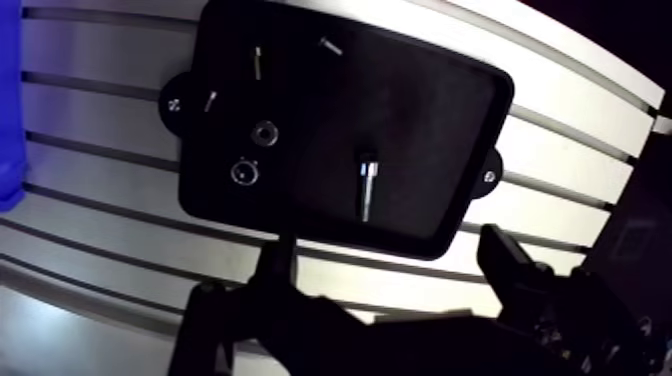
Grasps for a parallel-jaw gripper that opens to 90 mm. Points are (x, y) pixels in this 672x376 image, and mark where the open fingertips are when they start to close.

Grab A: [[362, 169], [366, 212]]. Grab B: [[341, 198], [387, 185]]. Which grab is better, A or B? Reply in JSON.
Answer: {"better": "B", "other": "too_narrow"}

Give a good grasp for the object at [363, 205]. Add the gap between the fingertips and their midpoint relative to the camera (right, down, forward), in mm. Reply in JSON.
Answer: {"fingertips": [[341, 185], [386, 189]], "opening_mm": 31, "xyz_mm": [29, -3, 262]}

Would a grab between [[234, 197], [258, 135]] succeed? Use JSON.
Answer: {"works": true}

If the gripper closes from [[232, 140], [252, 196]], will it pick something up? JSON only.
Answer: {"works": true}

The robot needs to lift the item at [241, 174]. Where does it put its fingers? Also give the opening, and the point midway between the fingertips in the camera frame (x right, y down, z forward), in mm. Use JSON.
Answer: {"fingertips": [[218, 159], [275, 177]], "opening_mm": 40, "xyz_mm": [-50, -16, 252]}

